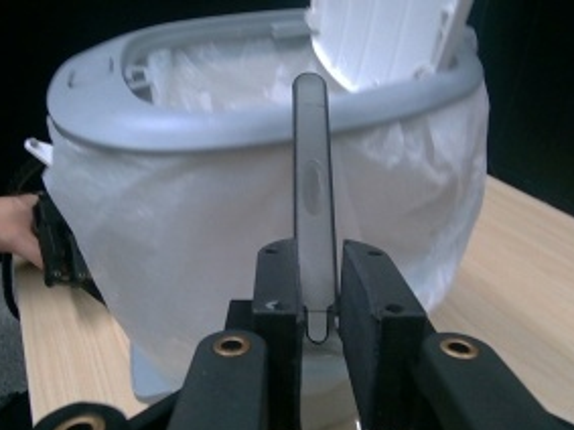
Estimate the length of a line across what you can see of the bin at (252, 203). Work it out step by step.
True size ≈ 20.1 cm
Opposite edges: (75, 238), (488, 105)
Size in pixels = √((488 - 75)² + (238 - 105)²) = 434 px
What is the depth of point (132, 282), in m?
0.205
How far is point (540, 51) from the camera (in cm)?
139.7
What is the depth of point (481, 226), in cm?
50.6
